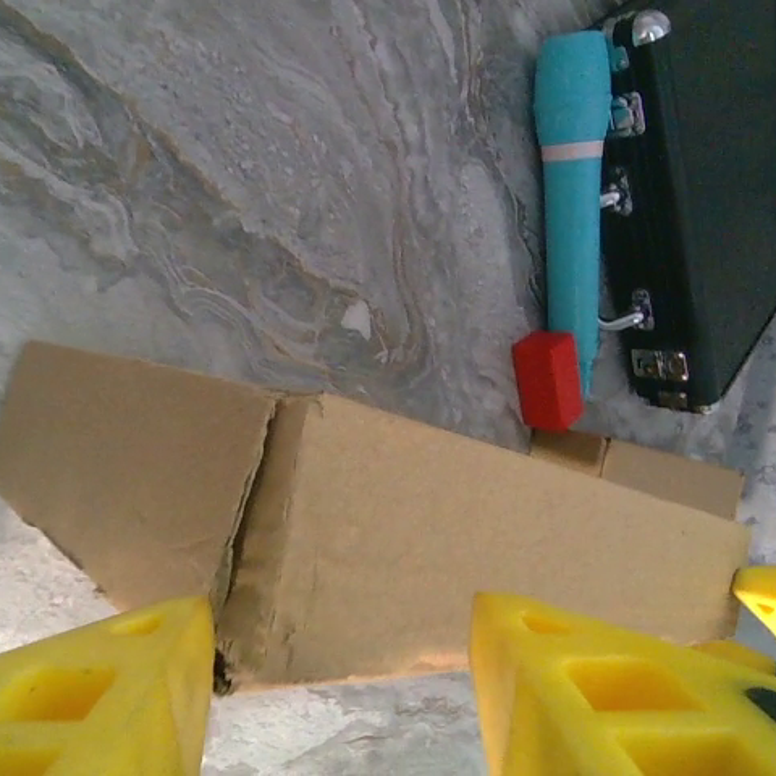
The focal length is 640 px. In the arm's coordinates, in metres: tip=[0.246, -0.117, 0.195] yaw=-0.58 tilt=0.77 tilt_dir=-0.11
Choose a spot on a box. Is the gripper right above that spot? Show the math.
Box: pixel (341, 526)
Where the gripper would land: (249, 575)
Error right in the image ≈ 0.016 m
Error up in the image ≈ 0.007 m
Image right, in the arm's axes = (cos(yaw), sin(yaw)) = (cos(-0.58), sin(-0.58)) = (0.836, -0.548)
Image up, in the arm's axes = (-sin(yaw), cos(yaw)) = (0.548, 0.836)
Move = error right · image right + error up · image up = 0.016 · (0.836, -0.548) + 0.007 · (0.548, 0.836) = (0.017, -0.003) m
Goal = tip + move = (0.246, -0.117) + (0.017, -0.003) = (0.263, -0.120) m
Distance to move = √(0.017² + (-0.003)²) = 0.017 m
Lined up (within 0.02 m)? 0.017 < 0.02, so yes
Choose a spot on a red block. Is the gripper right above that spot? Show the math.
Red block: pixel (545, 354)
Where the gripper would land: (249, 575)
Error right in the image ≈ 0.306 m
Error up in the image ≈ 0.018 m
Image right, in the arm's axes = (cos(yaw), sin(yaw)) = (cos(-0.58), sin(-0.58)) = (0.836, -0.548)
Image up, in the arm's axes = (-sin(yaw), cos(yaw)) = (0.548, 0.836)
Move = error right · image right + error up · image up = 0.306 · (0.836, -0.548) + 0.018 · (0.548, 0.836) = (0.266, -0.153) m
Goal = tip + move = (0.246, -0.117) + (0.266, -0.153) = (0.512, -0.270) m
Distance to move = √(0.266² + (-0.153)²) = 0.307 m
Lined up (within 0.02 m)? 0.307 ≥ 0.02, so no
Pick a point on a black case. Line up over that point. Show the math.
Black case: pixel (697, 233)
Where the gripper would land: (249, 575)
Error right in the image ≈ 0.416 m
Error up in the image ≈ 0.098 m
Image right, in the arm's axes = (cos(yaw), sin(yaw)) = (cos(-0.58), sin(-0.58)) = (0.836, -0.548)
Image up, in the arm's axes = (-sin(yaw), cos(yaw)) = (0.548, 0.836)
Move = error right · image right + error up · image up = 0.416 · (0.836, -0.548) + 0.098 · (0.548, 0.836) = (0.401, -0.146) m
Goal = tip + move = (0.246, -0.117) + (0.401, -0.146) = (0.647, -0.263) m
Distance to move = √(0.401² + (-0.146)²) = 0.427 m
Lined up before moving (within 0.02 m)? 0.427 ≥ 0.02, so no
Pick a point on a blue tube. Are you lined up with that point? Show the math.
Blue tube: pixel (571, 88)
Where the gripper would land: (249, 575)
Error right in the image ≈ 0.301 m
Error up in the image ≈ 0.176 m
Image right, in the arm's axes = (cos(yaw), sin(yaw)) = (cos(-0.58), sin(-0.58)) = (0.836, -0.548)
Image up, in the arm's axes = (-sin(yaw), cos(yaw)) = (0.548, 0.836)
Move = error right · image right + error up · image up = 0.301 · (0.836, -0.548) + 0.176 · (0.548, 0.836) = (0.348, -0.018) m
Goal = tip + move = (0.246, -0.117) + (0.348, -0.018) = (0.594, -0.135) m
Distance to move = √(0.348² + (-0.018)²) = 0.348 m
Lined up (within 0.02 m)? 0.348 ≥ 0.02, so no
